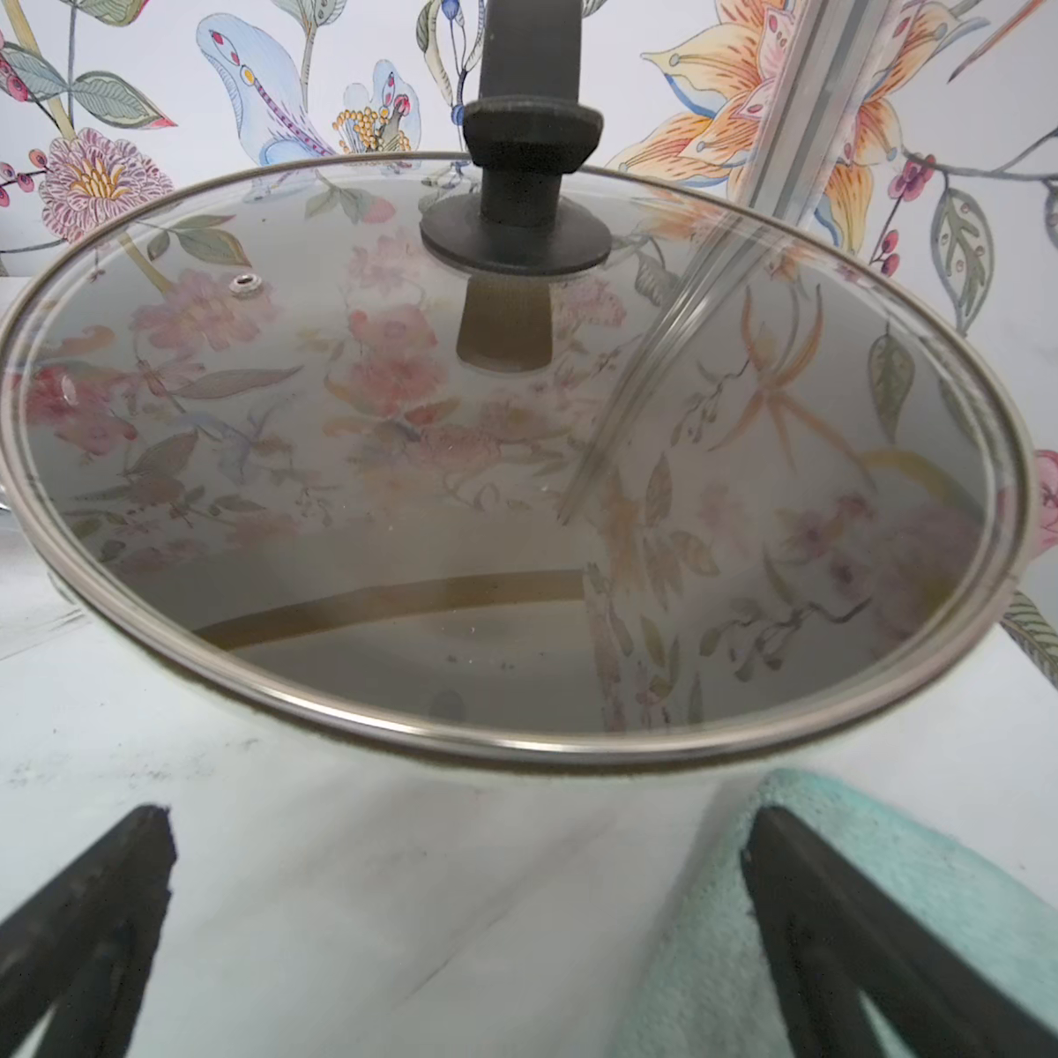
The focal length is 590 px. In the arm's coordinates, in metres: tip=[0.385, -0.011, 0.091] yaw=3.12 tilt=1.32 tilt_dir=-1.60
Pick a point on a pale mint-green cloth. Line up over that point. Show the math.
Pale mint-green cloth: at (702, 1008)
Spot straight below the gripper: (440, 981)
Gap right in the image ≈ 0.064 m
Gap up in the image ≈ -0.004 m
Image right, in the arm's axes = (cos(yaw), sin(yaw)) = (cos(3.12), sin(3.12)) = (-1.000, 0.022)
Image up, in the arm's axes = (-sin(yaw), cos(yaw)) = (-0.022, -1.000)
Move = gap right × image right + gap up × image up = 0.064 × (-1.000, 0.022) + (-0.004) × (-0.022, -1.000) = (-0.064, 0.005) m
Goal = tip + move = (0.385, -0.011) + (-0.064, 0.005) = (0.321, -0.006) m
Length of the move = √((-0.064)² + 0.005²) = 0.064 m
Lined up to begin with (within 0.02 m)? 0.064 ≥ 0.02, so no
